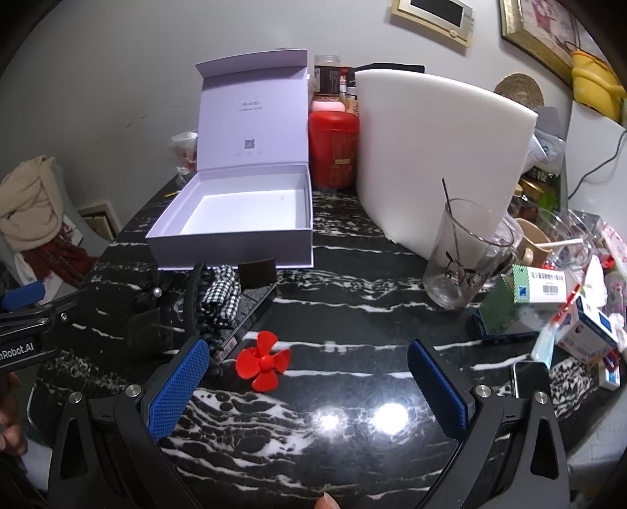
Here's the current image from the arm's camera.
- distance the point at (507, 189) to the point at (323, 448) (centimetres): 31.9
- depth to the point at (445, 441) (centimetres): 14.8
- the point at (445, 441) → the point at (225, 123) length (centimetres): 58.1
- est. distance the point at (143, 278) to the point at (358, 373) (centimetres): 30.9
